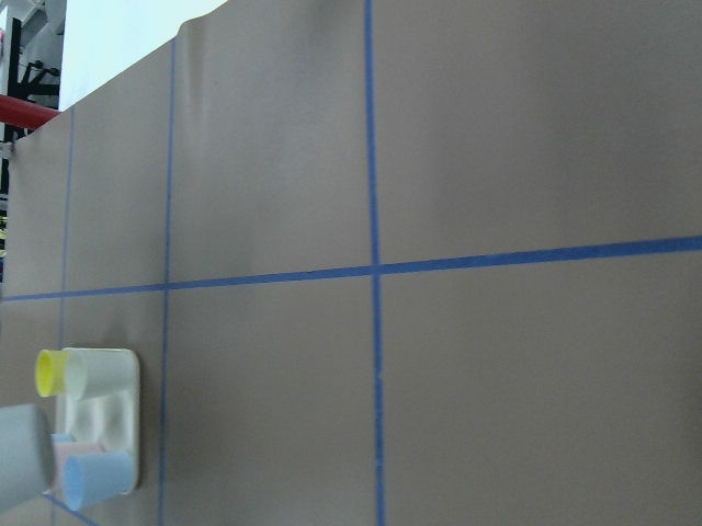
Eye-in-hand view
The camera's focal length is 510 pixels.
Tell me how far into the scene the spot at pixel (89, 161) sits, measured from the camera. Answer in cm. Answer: roughly 97.3 centimetres
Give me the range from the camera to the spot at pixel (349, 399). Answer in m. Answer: roughly 0.559 metres
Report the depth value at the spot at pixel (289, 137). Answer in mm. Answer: roughly 673 millimetres
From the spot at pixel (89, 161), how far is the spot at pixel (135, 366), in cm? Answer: roughly 43.6 centimetres
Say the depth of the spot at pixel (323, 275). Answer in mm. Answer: roughly 599 millimetres
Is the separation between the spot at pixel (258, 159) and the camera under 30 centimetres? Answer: no
